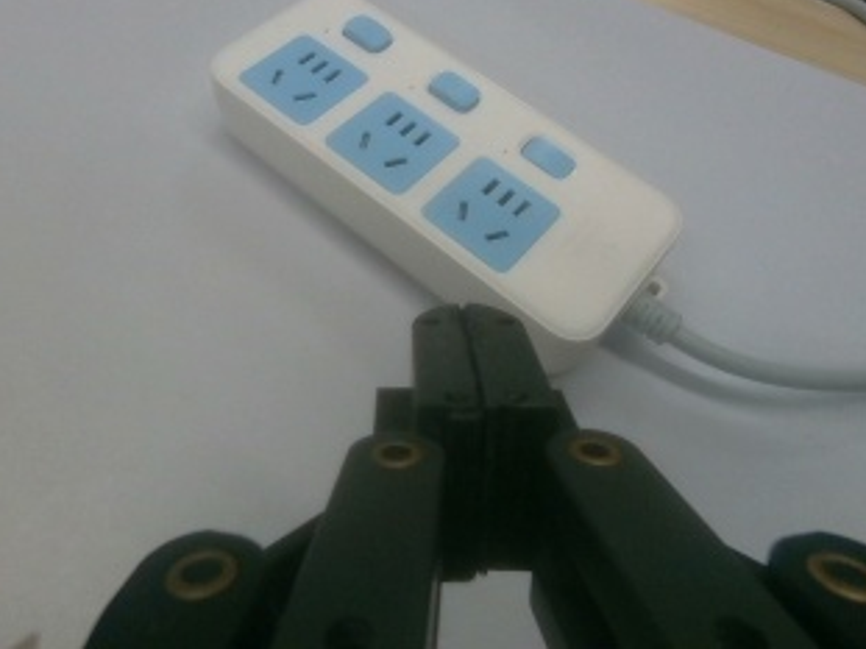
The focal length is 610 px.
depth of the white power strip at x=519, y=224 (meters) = 0.192
